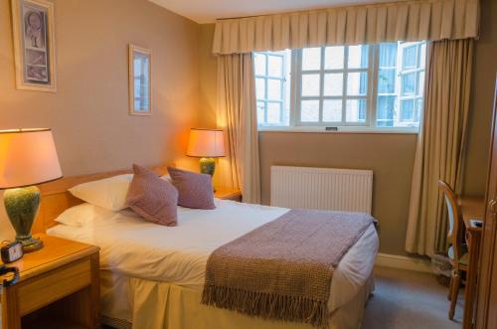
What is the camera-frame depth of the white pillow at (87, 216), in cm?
255.3
